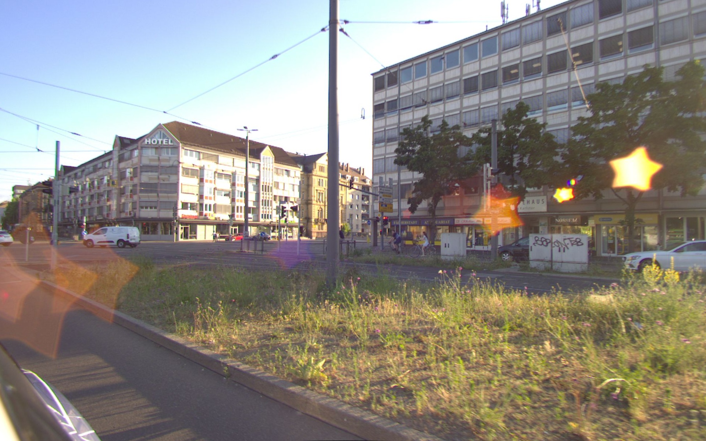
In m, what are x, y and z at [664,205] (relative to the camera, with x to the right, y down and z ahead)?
(21.51, -0.87, 24.90)

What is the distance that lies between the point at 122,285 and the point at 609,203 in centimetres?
3085

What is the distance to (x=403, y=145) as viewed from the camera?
3218 centimetres

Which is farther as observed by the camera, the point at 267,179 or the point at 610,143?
the point at 267,179

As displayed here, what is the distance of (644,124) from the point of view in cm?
2181

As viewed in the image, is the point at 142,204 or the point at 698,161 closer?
the point at 698,161

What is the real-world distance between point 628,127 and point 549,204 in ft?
27.5

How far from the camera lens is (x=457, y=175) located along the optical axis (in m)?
29.8

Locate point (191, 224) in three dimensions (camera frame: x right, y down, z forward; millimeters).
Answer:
(-27308, 841, 64091)

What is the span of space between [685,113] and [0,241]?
2047 inches

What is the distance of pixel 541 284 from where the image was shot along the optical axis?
1017 centimetres

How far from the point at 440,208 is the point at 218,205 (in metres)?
47.1

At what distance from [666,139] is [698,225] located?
445 inches

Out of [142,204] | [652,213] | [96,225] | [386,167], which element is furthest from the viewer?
[96,225]

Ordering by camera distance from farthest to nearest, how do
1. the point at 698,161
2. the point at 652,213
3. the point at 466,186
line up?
the point at 466,186 → the point at 652,213 → the point at 698,161

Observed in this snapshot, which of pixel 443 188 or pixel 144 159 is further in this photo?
pixel 144 159

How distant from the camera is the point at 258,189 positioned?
76.9 meters

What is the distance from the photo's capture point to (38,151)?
18363 millimetres

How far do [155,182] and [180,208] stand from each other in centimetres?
585

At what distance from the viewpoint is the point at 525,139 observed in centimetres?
2563

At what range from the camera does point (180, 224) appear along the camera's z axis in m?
63.1

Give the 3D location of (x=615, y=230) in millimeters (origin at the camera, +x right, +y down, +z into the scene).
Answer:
(22495, 913, 30751)

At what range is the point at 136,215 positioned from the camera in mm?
62115
